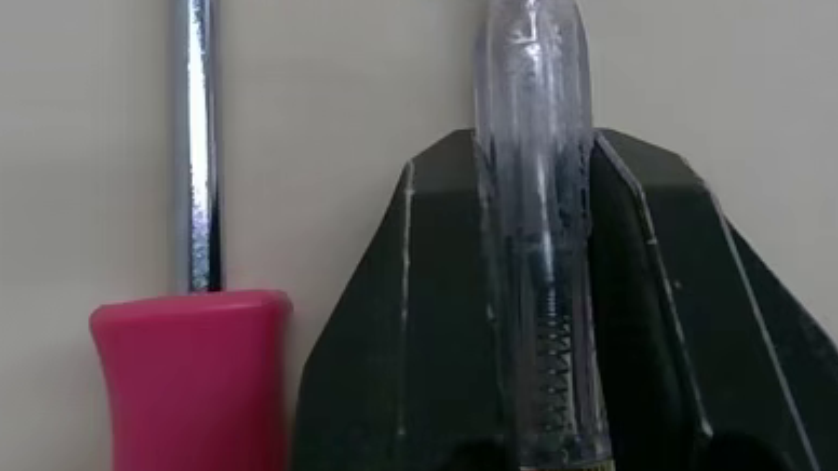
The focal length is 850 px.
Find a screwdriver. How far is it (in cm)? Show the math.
Location: (534, 128)
Edges: (476, 67), (586, 61)
Span in the image = √((586 − 476)² + (67 − 61)²) = 110 px
Physical span ≈ 1.3 cm
Depth = focal length × physical span / span in the image = 850 × 1.3 / 110 = 10.0 cm
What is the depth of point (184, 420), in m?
0.09
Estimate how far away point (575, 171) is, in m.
0.10
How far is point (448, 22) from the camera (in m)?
0.11
